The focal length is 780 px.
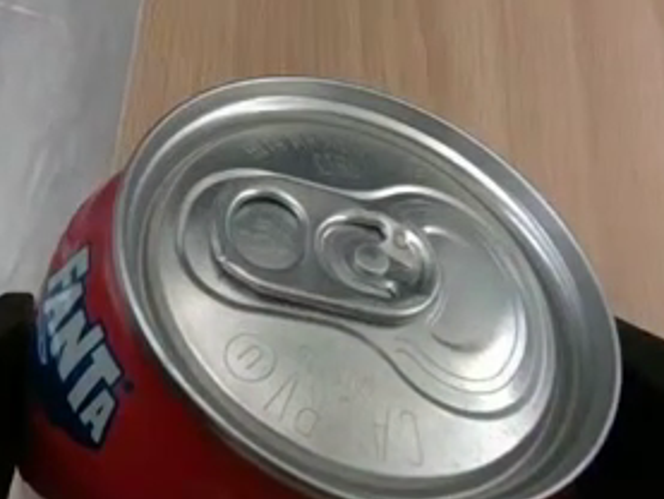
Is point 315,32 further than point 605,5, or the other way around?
point 605,5

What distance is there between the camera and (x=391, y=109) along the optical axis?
0.099 m

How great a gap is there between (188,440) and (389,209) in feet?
0.116

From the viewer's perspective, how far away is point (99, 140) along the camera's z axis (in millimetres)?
367

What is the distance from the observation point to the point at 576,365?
9.1 cm

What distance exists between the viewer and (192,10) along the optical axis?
0.231 metres

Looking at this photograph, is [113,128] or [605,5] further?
[113,128]

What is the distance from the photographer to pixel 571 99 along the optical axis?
0.894ft

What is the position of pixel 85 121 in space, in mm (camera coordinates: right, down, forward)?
(-122, -63, 368)

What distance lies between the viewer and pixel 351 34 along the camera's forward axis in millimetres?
249

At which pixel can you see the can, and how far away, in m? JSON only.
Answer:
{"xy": [339, 361], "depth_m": 0.079}

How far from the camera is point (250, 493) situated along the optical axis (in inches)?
2.84

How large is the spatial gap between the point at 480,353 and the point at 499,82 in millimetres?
194

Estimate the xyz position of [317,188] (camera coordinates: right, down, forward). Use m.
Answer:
(-0.002, -0.007, 0.089)

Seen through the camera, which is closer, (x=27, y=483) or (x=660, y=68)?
(x=27, y=483)

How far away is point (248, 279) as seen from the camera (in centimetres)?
7.9

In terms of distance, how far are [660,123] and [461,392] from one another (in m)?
0.230
